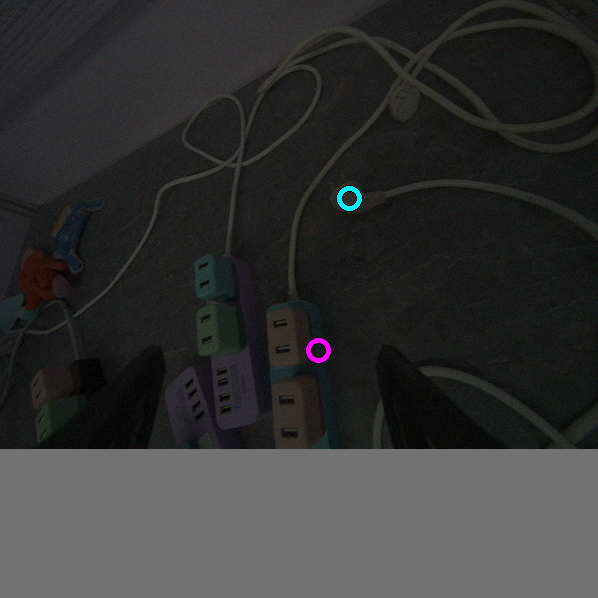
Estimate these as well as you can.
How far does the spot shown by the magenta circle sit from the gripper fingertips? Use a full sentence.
Distance from the claw tips to the spot shown by the magenta circle is estimated at 167 millimeters.
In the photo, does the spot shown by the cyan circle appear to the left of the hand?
no
